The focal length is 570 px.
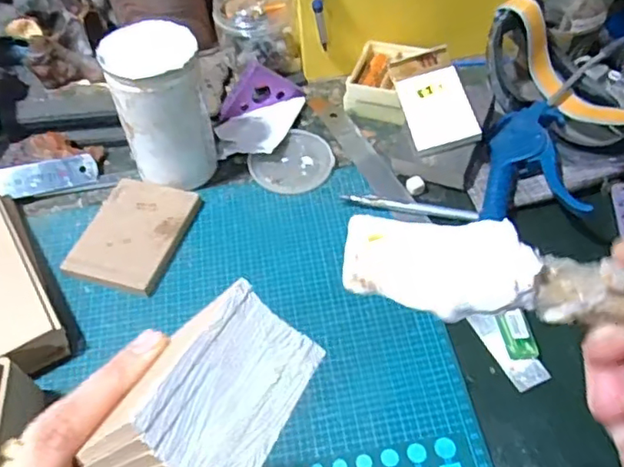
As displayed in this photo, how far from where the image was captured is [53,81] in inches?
21.74

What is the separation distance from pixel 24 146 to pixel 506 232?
0.50m

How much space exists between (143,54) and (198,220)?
14.5 centimetres

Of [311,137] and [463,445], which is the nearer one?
[463,445]

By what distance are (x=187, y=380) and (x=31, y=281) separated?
31.4 cm

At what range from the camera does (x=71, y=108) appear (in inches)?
22.49

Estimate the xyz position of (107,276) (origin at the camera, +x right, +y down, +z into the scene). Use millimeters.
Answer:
(-167, 35, 462)

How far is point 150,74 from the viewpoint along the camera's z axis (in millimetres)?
427

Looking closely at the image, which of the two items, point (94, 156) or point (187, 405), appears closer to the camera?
point (187, 405)

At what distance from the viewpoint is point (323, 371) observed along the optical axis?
40.9cm

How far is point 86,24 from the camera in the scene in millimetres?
618

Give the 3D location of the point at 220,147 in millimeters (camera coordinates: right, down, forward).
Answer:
(-89, -83, 551)

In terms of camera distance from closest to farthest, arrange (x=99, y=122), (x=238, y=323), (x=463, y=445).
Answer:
(x=238, y=323) → (x=463, y=445) → (x=99, y=122)

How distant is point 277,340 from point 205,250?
1.017 feet

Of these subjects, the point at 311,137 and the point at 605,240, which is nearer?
the point at 605,240

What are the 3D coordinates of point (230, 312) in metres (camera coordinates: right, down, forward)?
(-0.025, 0.025, 0.179)

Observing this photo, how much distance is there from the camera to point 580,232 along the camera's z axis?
0.47 meters

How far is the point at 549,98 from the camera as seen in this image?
1.758ft

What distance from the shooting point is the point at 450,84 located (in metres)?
0.52

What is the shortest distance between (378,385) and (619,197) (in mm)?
269

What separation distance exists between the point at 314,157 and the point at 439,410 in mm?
259

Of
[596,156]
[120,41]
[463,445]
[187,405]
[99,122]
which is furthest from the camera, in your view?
[99,122]

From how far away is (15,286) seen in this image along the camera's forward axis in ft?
1.38
